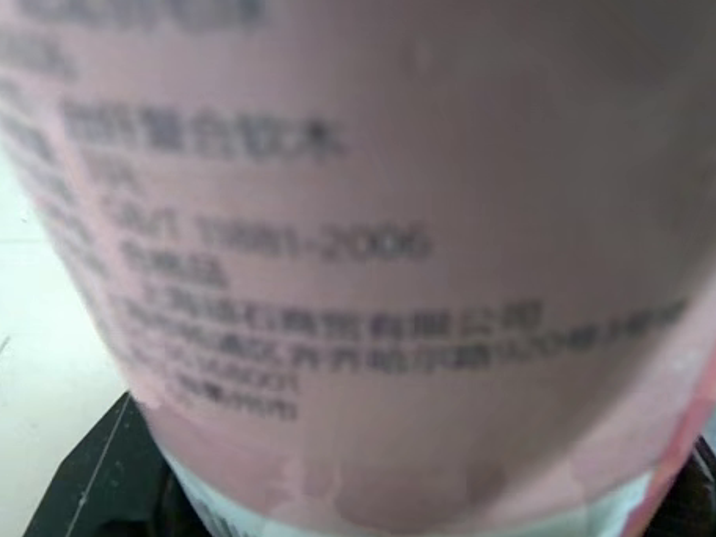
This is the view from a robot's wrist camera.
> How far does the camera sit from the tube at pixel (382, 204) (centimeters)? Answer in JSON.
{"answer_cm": 4}
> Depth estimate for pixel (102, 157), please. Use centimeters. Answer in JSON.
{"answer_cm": 4}
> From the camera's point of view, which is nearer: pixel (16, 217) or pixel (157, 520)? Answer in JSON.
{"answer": "pixel (157, 520)"}
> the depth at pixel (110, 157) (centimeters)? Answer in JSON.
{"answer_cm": 4}
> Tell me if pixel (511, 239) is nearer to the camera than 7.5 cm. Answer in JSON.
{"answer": true}
